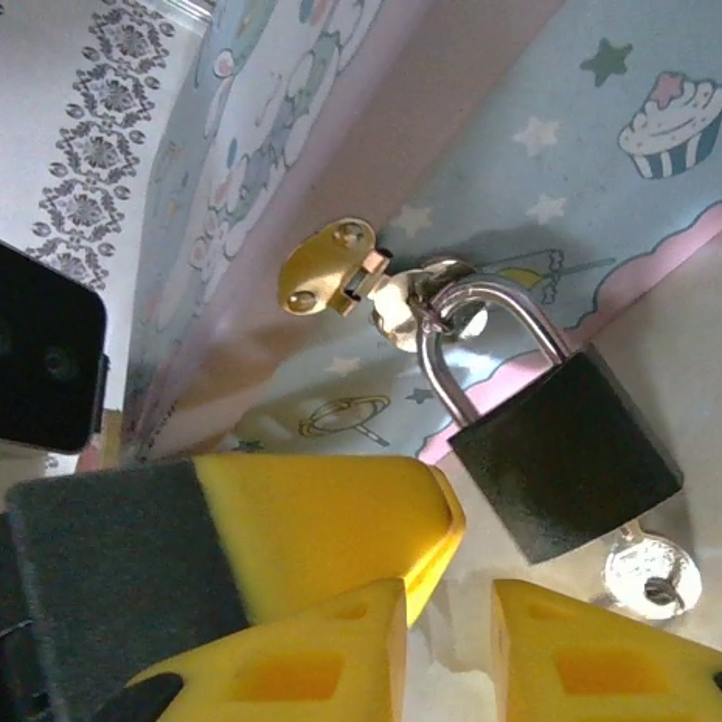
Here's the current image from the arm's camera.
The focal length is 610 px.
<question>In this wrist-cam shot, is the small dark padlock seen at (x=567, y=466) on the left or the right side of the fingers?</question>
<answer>Right</answer>
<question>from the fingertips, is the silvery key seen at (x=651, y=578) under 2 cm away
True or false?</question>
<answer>False</answer>
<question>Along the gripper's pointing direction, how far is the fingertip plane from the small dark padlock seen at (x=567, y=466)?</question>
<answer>1.4 cm</answer>
